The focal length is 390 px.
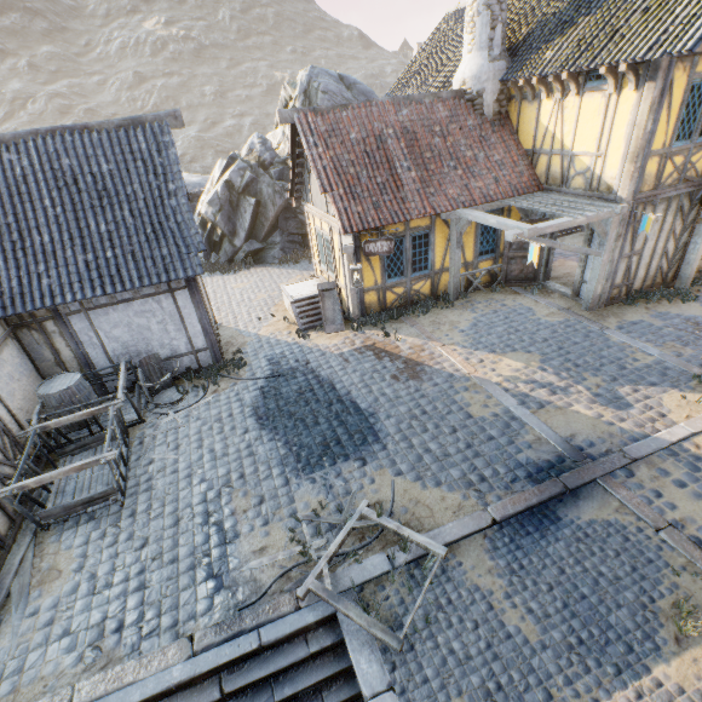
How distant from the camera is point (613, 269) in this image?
35.9ft

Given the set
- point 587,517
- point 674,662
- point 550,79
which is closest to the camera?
point 674,662

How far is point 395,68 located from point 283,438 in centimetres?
9058

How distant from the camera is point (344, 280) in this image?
38.9ft

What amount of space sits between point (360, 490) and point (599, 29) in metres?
12.1

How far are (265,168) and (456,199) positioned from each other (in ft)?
35.7

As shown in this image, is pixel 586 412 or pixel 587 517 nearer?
pixel 587 517

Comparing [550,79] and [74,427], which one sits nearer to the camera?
[74,427]

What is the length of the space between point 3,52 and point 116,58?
16.6 m

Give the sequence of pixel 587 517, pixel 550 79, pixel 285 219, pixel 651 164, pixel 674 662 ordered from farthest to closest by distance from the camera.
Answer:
pixel 285 219 → pixel 550 79 → pixel 651 164 → pixel 587 517 → pixel 674 662

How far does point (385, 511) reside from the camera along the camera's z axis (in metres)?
6.43

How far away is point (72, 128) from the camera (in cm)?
868

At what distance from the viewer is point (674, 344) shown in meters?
9.64

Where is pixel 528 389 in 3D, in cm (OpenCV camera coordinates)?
(396, 87, 875)

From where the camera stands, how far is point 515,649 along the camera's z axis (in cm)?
466

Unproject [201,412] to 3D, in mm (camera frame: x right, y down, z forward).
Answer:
(-3619, 1485, 9231)

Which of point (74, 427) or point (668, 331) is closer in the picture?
point (74, 427)

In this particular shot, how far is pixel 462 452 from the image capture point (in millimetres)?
7373

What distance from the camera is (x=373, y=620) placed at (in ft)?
16.0

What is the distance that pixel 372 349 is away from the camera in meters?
10.9

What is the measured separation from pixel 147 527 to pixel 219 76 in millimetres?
80472

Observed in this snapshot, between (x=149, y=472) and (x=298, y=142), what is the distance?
32.7 ft

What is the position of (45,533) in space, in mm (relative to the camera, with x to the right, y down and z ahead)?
(-5462, 3257, 6697)
